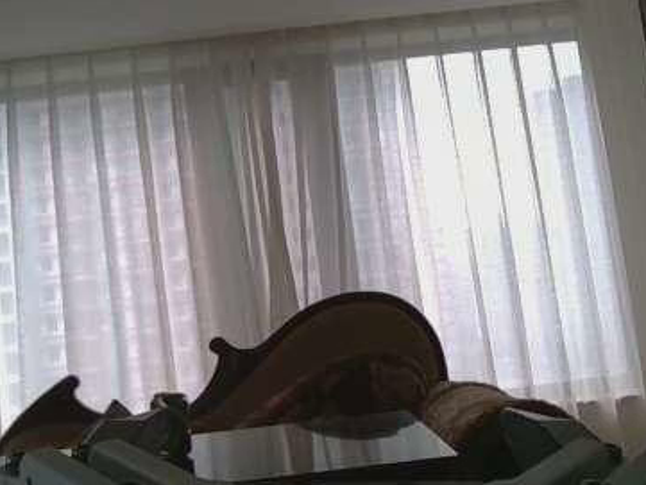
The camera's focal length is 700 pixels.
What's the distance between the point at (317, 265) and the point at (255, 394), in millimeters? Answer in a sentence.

Measured point to point, the point at (317, 265) and the point at (255, 394) are 889 millimeters apart.

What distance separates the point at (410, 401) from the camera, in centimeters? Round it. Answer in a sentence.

In this image, the depth of the point at (410, 401) is roughly 220 centimeters.

